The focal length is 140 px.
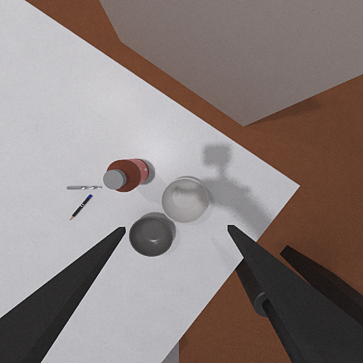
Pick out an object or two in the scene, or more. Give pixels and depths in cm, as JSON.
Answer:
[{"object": "bottle", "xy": [126, 174], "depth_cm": 22.8}, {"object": "bowl", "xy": [184, 200], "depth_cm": 34.0}, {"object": "pencil", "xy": [81, 206], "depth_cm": 33.7}]

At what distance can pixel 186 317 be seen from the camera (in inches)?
16.14

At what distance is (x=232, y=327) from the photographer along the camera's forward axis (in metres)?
1.408

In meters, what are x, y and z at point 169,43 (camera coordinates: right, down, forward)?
(-0.058, -0.670, 0.691)

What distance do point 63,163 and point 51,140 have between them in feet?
0.180

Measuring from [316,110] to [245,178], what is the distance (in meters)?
1.214

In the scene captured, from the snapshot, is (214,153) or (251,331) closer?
(214,153)

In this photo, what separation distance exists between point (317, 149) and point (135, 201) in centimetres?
141.5

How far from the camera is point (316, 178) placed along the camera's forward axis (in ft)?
3.738

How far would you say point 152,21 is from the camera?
2.043 ft

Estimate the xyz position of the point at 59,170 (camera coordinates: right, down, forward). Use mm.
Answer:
(-280, -26, 327)

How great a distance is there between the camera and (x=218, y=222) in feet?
1.168

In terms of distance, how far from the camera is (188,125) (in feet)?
1.026

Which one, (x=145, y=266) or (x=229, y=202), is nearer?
(x=229, y=202)

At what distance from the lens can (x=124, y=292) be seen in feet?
1.284

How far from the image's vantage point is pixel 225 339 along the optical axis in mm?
1438

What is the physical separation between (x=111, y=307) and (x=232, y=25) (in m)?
0.916

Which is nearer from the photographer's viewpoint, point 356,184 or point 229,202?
point 229,202
